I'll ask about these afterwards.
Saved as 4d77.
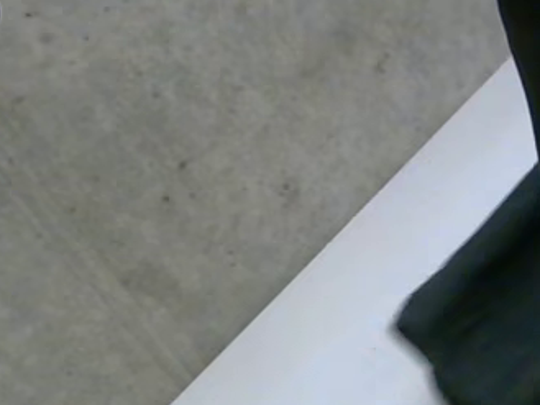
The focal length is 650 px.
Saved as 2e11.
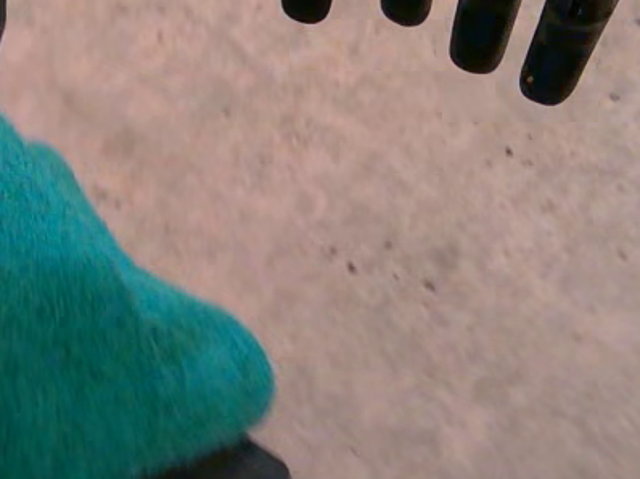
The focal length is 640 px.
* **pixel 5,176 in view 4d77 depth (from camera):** 588 millimeters
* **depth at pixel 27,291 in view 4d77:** 583 millimeters
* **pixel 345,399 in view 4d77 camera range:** 394 millimeters
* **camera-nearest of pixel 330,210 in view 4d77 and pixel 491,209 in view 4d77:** Pixel 491,209 in view 4d77
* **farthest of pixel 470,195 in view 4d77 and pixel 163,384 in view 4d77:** Pixel 163,384 in view 4d77
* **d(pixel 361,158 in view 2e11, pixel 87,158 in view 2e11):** 267 millimeters
